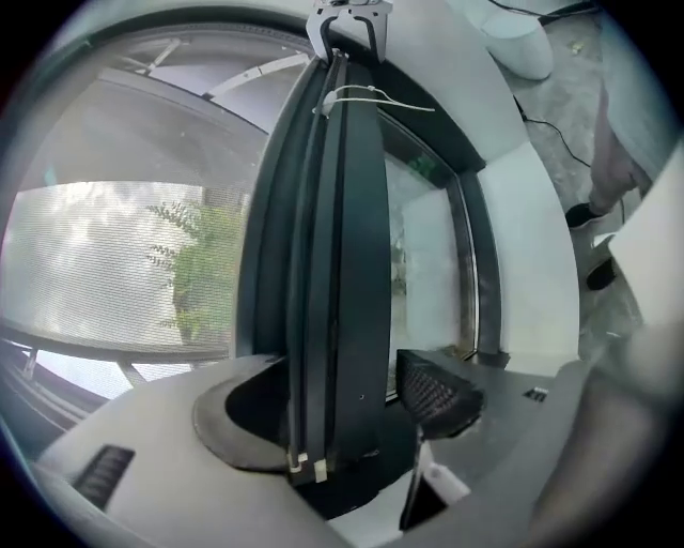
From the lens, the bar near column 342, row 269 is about 12.9cm away.
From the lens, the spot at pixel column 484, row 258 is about 47.5cm away.
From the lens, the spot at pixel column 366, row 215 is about 14.9cm away.
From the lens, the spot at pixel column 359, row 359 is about 12.8cm away.
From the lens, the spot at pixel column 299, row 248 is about 10.6cm away.
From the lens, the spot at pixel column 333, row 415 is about 11.0cm away.
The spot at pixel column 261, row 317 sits 9.5cm from the camera.
